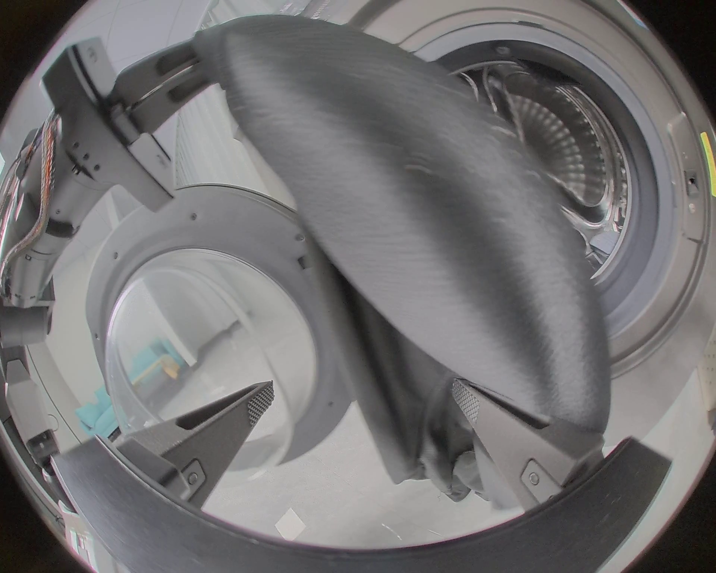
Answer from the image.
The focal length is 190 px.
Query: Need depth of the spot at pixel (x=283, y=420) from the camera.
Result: About 0.243 m
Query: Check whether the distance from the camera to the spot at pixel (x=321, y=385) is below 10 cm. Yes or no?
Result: No
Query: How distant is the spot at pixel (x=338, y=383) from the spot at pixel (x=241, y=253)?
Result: About 0.212 m
